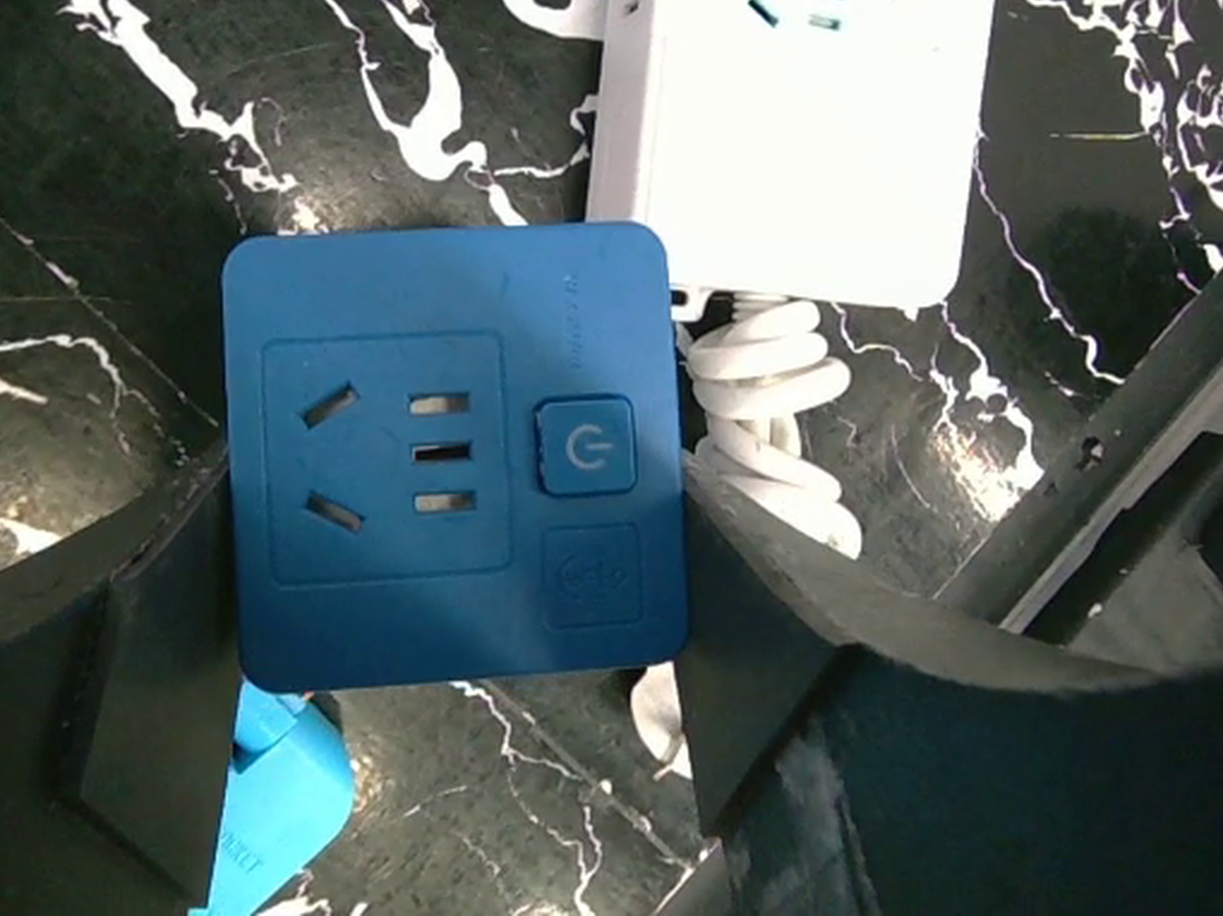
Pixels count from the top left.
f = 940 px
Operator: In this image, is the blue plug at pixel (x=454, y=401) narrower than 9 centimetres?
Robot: yes
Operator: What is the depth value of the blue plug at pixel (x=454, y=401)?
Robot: 12.0 centimetres
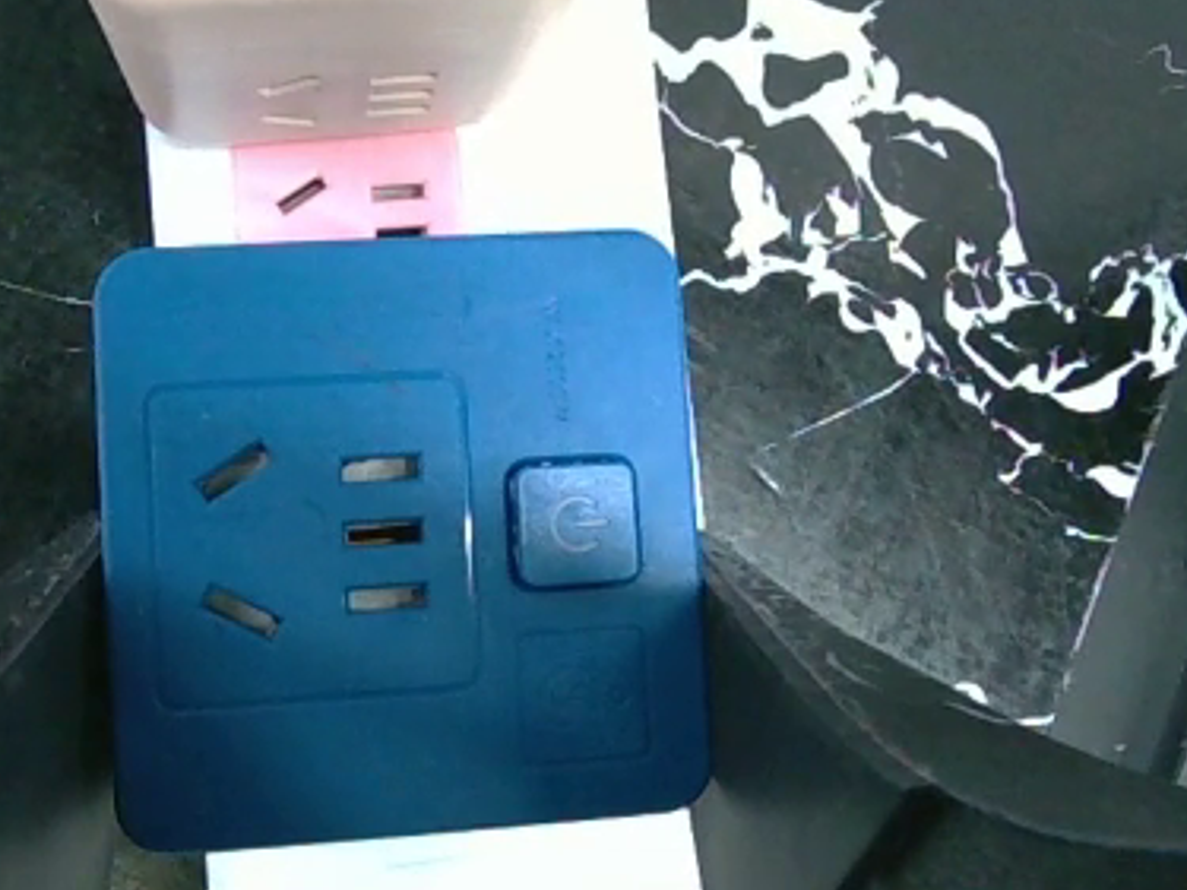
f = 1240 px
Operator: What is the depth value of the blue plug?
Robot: 12.1 centimetres
